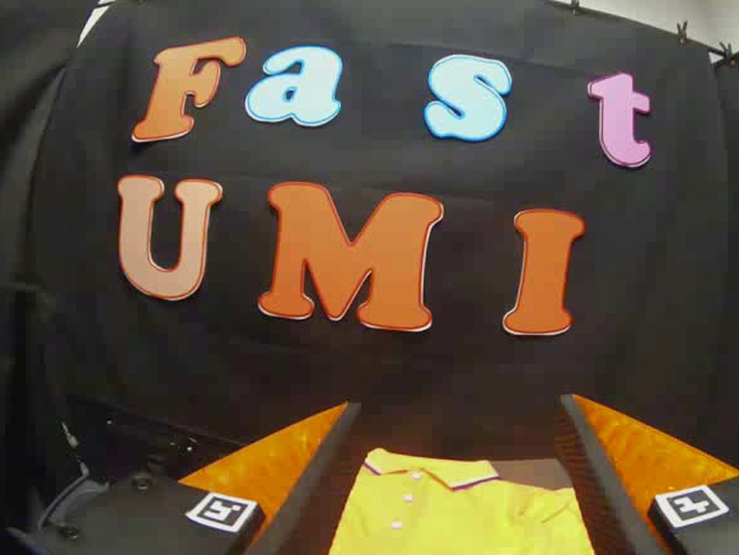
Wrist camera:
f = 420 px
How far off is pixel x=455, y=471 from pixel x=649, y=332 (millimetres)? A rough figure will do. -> 778
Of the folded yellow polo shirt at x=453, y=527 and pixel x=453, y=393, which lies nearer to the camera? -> folded yellow polo shirt at x=453, y=527
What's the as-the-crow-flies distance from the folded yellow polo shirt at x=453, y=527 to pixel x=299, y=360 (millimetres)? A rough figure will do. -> 644
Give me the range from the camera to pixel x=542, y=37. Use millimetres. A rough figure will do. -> 957
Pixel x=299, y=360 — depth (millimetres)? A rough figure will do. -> 959
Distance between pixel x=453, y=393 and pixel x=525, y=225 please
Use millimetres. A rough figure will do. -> 497
